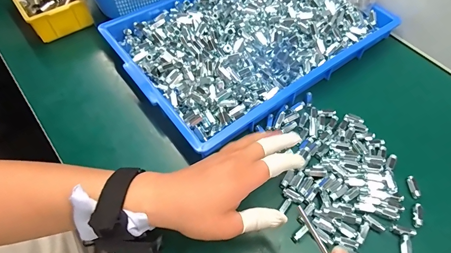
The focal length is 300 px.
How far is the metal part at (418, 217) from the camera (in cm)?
37.0
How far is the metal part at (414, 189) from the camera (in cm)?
38.8
